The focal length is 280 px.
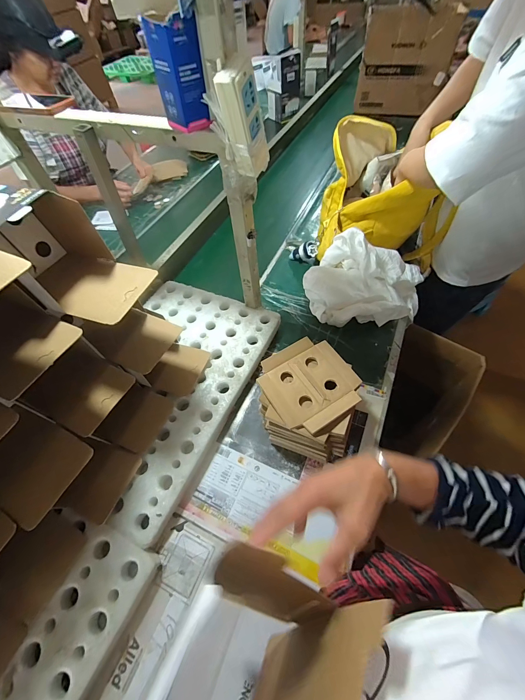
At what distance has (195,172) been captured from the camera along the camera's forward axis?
124.8 centimetres

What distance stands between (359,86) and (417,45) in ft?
0.83

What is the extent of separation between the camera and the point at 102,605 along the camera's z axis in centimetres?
43.7

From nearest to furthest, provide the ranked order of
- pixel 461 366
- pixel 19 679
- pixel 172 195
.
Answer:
pixel 19 679 < pixel 461 366 < pixel 172 195

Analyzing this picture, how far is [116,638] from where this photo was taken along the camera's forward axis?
1.369 ft

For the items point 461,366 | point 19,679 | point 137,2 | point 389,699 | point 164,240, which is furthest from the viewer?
point 164,240

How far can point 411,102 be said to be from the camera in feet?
4.46

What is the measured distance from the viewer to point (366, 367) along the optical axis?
2.197 feet

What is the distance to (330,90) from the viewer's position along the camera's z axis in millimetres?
1764

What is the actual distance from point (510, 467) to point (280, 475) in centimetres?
117.1

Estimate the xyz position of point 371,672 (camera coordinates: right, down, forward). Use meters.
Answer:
(0.083, 0.248, 0.218)

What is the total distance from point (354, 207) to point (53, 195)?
630 millimetres

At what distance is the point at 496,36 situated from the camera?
560 millimetres

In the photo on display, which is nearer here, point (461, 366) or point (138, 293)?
point (138, 293)

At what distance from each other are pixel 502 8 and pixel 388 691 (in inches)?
40.59

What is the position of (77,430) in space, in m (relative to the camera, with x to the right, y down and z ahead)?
(-0.295, 0.129, 0.454)

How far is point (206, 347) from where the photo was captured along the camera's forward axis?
68.8 centimetres

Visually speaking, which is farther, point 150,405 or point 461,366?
point 461,366

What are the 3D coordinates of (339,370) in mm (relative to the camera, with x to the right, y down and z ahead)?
(150, 41, 554)

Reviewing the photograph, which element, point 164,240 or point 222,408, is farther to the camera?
point 164,240

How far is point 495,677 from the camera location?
0.17 m

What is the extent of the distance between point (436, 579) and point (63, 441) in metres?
0.57

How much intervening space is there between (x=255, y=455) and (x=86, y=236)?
1.622ft
